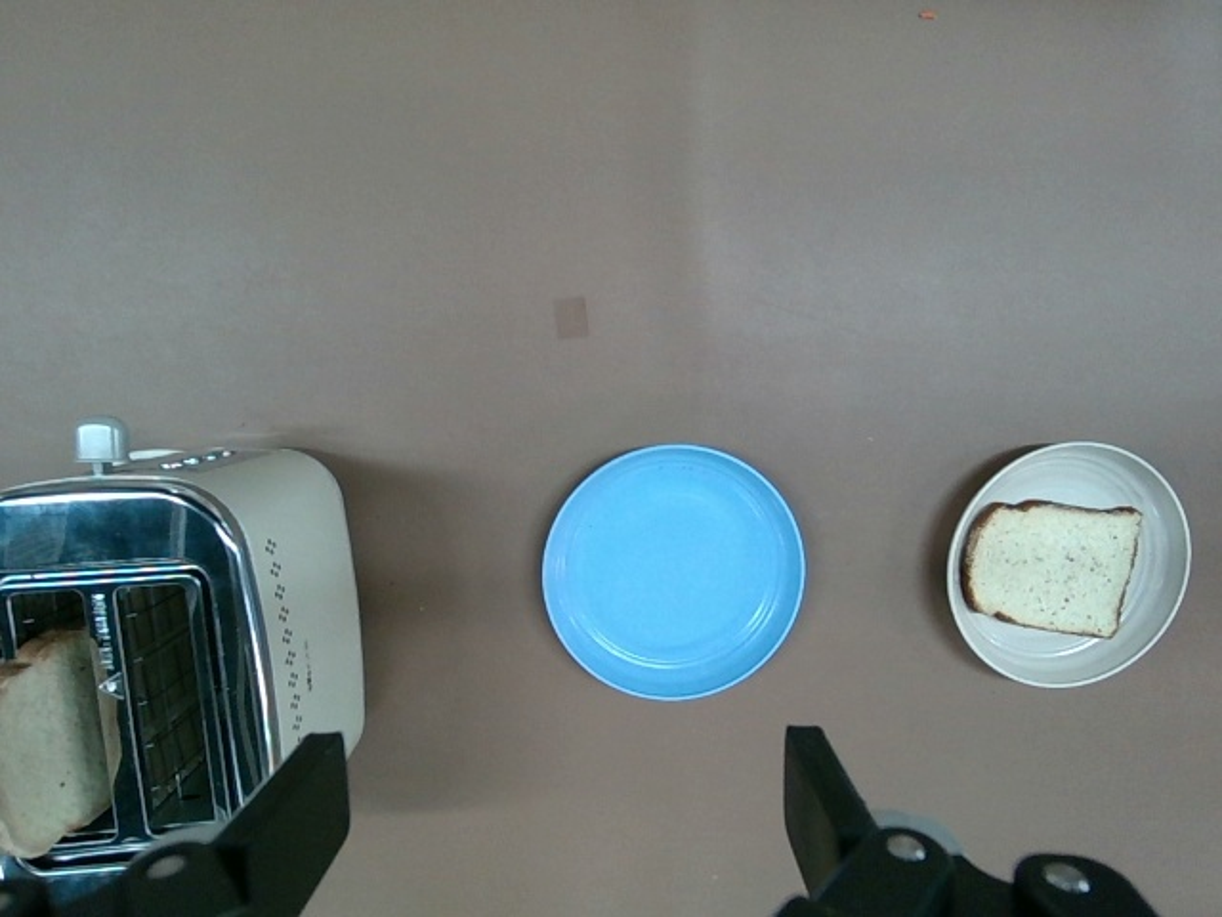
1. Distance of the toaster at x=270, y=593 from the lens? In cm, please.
40.3 centimetres.
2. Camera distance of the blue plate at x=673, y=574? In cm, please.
57.2 centimetres.
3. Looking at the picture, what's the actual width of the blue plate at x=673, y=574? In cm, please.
20.0 centimetres.
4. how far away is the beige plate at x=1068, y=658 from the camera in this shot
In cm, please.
59.3 centimetres.
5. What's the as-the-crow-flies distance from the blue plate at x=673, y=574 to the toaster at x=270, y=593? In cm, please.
28.8 centimetres.
